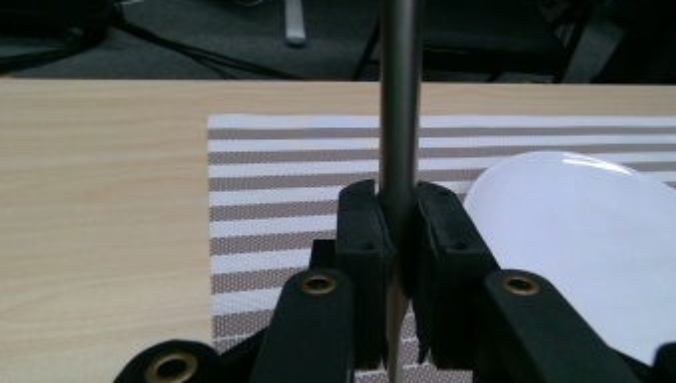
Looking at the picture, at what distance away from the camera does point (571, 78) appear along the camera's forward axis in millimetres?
1692

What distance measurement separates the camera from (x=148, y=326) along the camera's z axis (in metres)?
0.198

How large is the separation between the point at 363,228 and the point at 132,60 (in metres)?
1.583

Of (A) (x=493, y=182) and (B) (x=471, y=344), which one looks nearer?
(B) (x=471, y=344)

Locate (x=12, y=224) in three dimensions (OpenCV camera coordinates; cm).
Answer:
(-16.4, 1.7, 22.6)

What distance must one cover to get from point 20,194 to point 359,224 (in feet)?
0.759

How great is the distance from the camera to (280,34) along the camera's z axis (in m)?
1.681

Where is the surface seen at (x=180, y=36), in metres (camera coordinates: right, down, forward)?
(-0.561, -0.553, 1.580)

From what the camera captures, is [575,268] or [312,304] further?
[575,268]

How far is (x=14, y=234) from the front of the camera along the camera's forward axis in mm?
222

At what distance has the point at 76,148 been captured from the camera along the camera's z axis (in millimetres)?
266

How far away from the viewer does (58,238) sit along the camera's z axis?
224mm

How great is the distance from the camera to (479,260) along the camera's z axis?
76 mm

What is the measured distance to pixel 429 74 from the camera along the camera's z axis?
1.476 metres

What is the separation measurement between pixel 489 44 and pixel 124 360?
0.921 m

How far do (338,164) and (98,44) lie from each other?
1519mm

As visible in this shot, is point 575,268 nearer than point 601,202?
Yes
